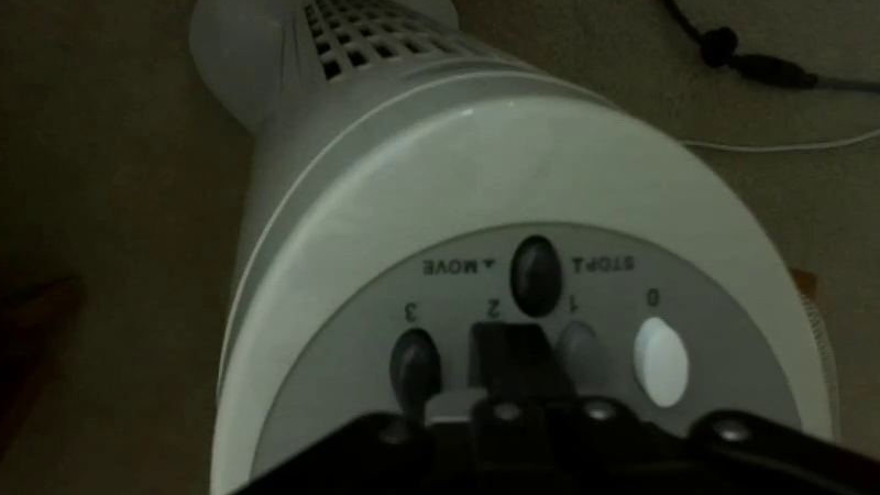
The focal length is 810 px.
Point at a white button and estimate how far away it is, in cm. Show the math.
Position in the image: (661, 362)
Edges: (661, 318), (661, 407)
Size in the image = 407 - 318 = 89 px
True size ≈ 1.9 cm
Distance from the camera = focal length × true size / size in the image = 810 × 1.9 / 89 = 17.3 cm
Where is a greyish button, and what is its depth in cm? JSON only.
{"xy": [580, 352], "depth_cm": 16.9}
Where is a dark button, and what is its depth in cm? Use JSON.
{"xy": [416, 369], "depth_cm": 16.6}
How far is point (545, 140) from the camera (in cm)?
16.8
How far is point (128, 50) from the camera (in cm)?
83.9
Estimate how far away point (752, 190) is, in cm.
94.5
